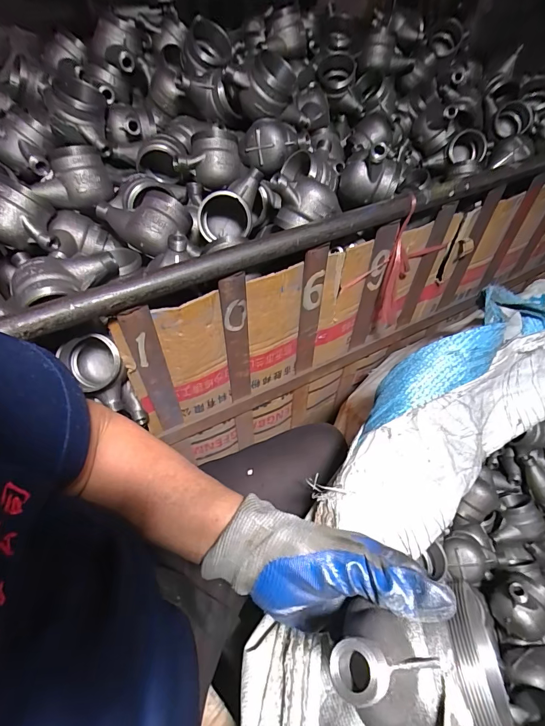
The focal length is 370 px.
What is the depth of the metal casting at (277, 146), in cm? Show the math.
Endpoints: (244, 164), (291, 125)
Actual size ≈ 10.5 cm
Apparent size = sqrt((291 - 244)^2 + (164 - 125)^2) = 61 px
Distance from the camera = focal length * actual size / apparent size = 370 * 10.5 / 61 = 63.7 cm
